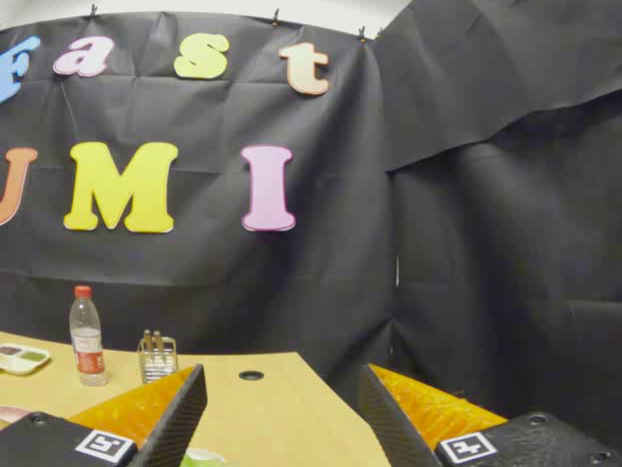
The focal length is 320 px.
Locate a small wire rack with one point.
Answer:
(157, 355)

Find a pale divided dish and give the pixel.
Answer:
(14, 357)

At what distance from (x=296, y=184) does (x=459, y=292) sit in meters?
0.626

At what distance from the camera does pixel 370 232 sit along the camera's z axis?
42.39 inches

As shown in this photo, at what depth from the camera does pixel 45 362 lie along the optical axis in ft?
1.568

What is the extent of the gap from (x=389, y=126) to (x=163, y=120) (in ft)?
2.632

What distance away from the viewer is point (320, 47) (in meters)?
1.143

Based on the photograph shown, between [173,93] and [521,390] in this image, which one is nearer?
[521,390]

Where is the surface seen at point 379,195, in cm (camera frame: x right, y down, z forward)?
(23.7, -14.8, 109.8)

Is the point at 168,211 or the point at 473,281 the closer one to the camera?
the point at 473,281

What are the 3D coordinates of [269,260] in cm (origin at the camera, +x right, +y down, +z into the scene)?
(-12.9, 9.6, 100.9)

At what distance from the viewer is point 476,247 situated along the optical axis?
751mm

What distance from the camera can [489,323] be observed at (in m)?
0.679

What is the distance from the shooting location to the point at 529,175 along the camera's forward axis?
0.591 metres

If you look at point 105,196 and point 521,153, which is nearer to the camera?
point 521,153

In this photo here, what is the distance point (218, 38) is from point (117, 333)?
1.261 metres

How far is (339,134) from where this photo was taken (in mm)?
1113

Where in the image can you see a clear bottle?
(87,350)

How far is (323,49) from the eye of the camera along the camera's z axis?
1.146 m

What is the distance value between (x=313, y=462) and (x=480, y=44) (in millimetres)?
1107
